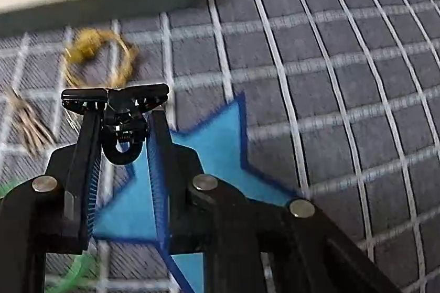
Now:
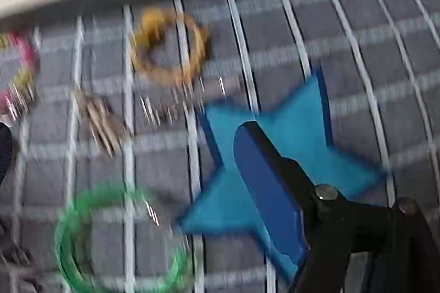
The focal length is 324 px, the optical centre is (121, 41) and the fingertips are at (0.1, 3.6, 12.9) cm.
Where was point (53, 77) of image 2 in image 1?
out of view
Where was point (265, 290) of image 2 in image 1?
out of view
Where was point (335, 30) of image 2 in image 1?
[264, 61]
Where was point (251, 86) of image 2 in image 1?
[172, 105]
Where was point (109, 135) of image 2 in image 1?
[35, 140]
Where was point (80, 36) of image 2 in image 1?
[24, 47]
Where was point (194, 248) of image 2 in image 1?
[99, 251]
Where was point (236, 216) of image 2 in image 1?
[142, 225]
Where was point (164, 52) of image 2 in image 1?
[95, 68]
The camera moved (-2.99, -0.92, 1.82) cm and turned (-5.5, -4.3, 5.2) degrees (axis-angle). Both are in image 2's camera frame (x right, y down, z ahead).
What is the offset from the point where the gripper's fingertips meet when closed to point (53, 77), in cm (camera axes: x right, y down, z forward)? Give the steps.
In image 1: out of view, so can't triangulate
Estimated depth ≈ 23.7 cm
Right of the camera = (x - centre x) · depth / focal length = (53 - 121) · 23.7 / 324 = -5.0 cm
Down from the camera = (y - centre y) · depth / focal length = (77 - 41) · 23.7 / 324 = 2.6 cm
From the fingertips = (right, down, depth) - fingertips = (-5.0, 2.6, 23.7) - (0.1, 3.6, 12.9) = (-5.1, -1.0, 10.8) cm
Between the fingers? no
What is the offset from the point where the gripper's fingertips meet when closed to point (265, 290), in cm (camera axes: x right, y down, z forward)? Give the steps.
In image 1: out of view, so can't triangulate
Estimated depth ≈ 12.1 cm
Right of the camera ≈ 7.7 cm
Down from the camera ≈ 13.3 cm
From the fingertips = (right, down, depth) - fingertips = (7.7, 13.3, 12.1) - (0.1, 3.6, 12.9) = (7.6, 9.7, -0.8) cm
Between the fingers? no
